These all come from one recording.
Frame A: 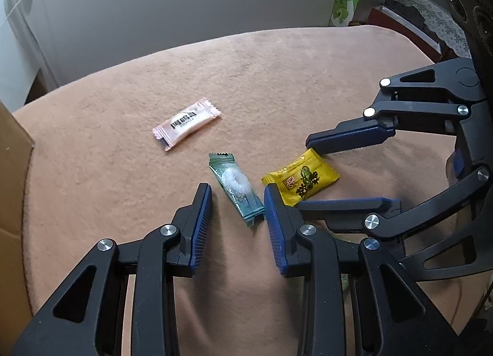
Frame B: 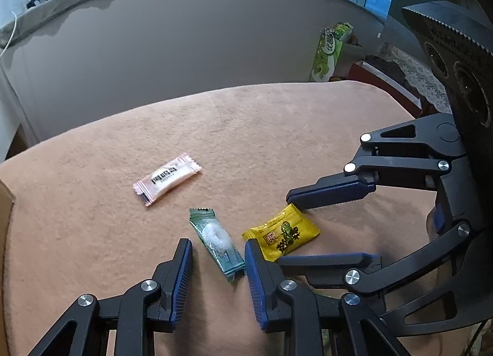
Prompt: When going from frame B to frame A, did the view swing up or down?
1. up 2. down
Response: 2. down

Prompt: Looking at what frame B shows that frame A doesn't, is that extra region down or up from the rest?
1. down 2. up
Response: 2. up

